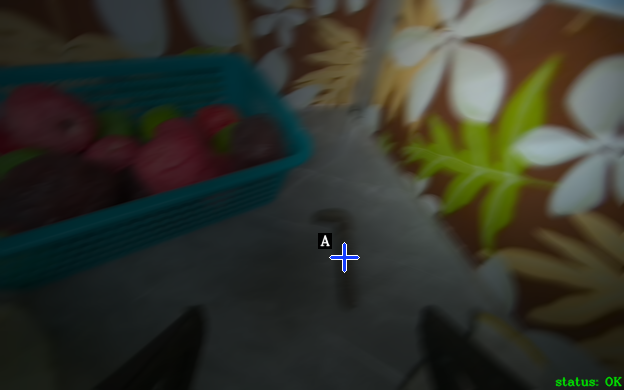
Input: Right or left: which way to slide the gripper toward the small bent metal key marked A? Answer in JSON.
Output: {"value": "right"}
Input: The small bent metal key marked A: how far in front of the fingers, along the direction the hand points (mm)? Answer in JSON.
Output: {"value_mm": 157}
